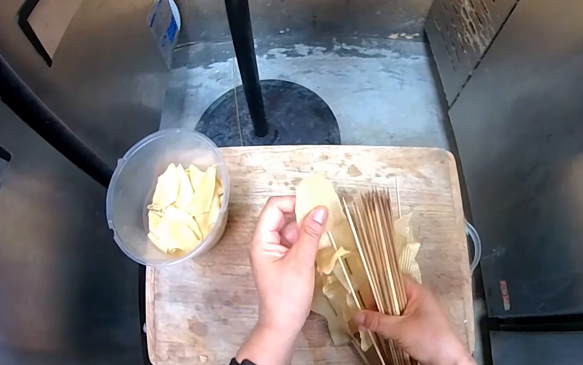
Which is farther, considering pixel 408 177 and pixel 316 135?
pixel 316 135

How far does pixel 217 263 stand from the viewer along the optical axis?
1.471 ft

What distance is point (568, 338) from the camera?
1.084 ft

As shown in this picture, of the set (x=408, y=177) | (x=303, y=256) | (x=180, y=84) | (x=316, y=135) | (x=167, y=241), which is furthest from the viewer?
(x=180, y=84)

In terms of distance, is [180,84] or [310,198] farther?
[180,84]

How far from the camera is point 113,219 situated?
0.367 metres

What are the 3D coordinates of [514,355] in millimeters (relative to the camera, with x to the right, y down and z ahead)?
(437, 351, 480)

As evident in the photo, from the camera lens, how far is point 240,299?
0.424 meters

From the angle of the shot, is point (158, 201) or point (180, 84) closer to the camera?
point (158, 201)

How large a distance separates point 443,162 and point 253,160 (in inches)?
11.82

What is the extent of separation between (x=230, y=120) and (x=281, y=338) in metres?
0.721

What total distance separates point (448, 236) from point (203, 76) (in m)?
0.908

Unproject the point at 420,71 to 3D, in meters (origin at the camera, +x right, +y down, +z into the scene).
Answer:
(0.428, -0.398, 1.035)

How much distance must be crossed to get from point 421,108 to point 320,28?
1.380ft

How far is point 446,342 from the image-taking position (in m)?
0.259

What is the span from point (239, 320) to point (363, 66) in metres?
0.893

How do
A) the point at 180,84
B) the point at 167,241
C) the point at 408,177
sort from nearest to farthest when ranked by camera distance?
the point at 167,241
the point at 408,177
the point at 180,84

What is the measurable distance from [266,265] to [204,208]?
6.62 inches

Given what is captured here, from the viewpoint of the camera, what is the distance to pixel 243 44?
1.799ft

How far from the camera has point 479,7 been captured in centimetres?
59.9

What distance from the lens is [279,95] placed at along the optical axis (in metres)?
0.921

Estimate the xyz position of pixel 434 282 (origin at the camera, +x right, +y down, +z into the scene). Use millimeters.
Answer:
(201, 143, 420)

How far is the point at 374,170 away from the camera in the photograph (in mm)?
485
